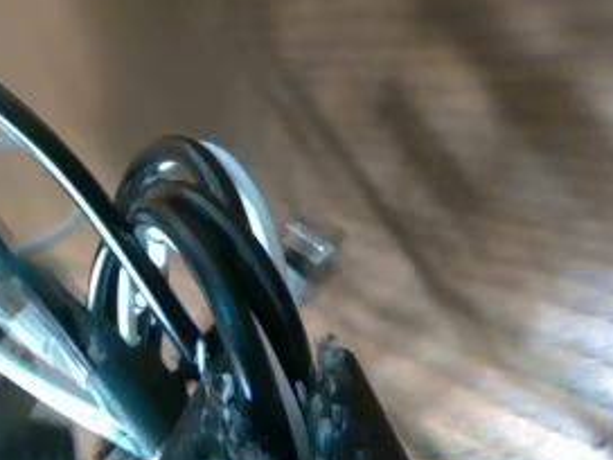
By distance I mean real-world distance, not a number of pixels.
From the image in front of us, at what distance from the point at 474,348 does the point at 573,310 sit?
0.026m

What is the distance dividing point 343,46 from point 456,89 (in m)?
0.032

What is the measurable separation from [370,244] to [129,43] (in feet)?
0.383

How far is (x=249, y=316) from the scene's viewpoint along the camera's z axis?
9.5 cm

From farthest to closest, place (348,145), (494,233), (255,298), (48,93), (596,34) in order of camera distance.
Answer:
(48,93) → (348,145) → (494,233) → (596,34) → (255,298)

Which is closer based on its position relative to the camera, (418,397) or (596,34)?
(596,34)

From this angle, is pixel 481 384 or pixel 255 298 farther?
pixel 481 384

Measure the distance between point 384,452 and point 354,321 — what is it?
0.368ft

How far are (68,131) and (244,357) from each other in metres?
0.227

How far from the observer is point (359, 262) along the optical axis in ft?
0.586

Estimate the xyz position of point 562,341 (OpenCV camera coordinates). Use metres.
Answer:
(0.048, 0.021, 0.142)

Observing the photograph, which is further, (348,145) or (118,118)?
(118,118)

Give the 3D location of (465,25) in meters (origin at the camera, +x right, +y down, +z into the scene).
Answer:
(0.030, -0.039, 0.139)

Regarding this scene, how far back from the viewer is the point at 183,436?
0.076m

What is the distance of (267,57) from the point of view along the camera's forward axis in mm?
185

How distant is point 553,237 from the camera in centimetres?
13.7

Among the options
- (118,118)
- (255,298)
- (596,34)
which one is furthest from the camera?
(118,118)

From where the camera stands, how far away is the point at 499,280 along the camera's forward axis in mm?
149

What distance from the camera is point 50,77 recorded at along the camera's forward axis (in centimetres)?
29.3

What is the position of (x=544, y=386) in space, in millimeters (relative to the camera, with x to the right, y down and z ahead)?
(46, 30, 148)

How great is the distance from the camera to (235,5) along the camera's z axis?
18.9cm

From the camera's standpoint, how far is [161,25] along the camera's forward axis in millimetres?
220

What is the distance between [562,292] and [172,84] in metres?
0.134
